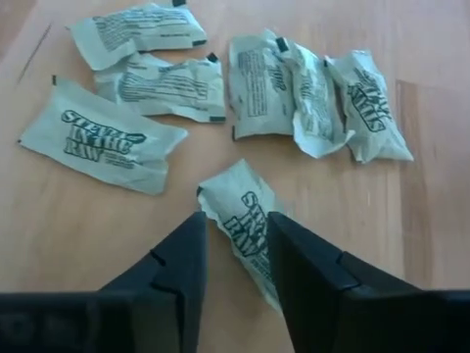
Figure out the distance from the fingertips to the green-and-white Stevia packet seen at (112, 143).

The gap from the gripper tips to the green-and-white Stevia packet seen at (112, 143) is around 5.6 centimetres.

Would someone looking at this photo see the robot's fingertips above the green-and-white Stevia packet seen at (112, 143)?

No.

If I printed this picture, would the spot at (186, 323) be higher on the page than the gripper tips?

No.

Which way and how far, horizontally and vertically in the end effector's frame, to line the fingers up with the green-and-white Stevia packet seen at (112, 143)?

In the gripper's frame, pointing the fingers straight at the green-and-white Stevia packet seen at (112, 143) calls for a shift of 4.7 centimetres left and 2.6 centimetres up.

